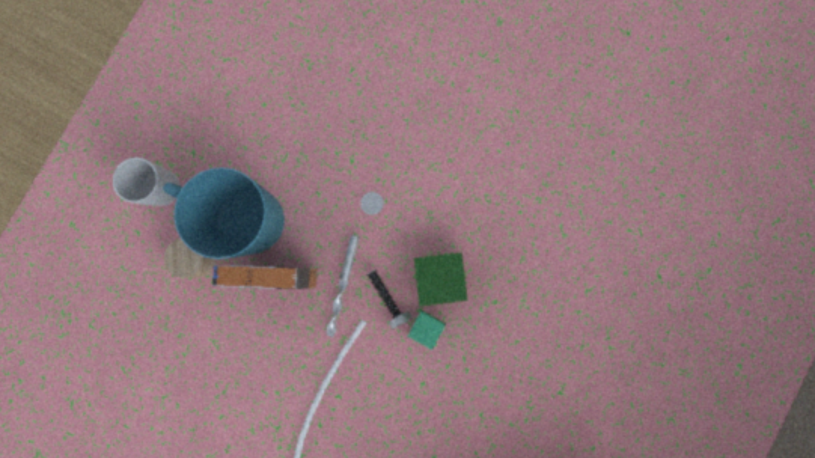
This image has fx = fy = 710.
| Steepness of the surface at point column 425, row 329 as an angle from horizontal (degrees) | 0 |
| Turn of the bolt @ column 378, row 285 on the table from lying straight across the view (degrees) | 59 |
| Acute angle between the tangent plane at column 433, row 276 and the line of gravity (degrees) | 90 |
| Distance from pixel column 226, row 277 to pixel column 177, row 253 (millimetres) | 89 |
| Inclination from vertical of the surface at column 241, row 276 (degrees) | 90 |
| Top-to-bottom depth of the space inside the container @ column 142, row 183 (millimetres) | 53 |
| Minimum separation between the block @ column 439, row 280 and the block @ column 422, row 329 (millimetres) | 5 |
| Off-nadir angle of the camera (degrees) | 6 |
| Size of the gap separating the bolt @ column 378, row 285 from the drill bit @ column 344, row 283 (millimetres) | 17 |
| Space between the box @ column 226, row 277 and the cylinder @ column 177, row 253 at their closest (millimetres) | 30 |
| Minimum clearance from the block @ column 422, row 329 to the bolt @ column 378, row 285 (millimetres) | 4 |
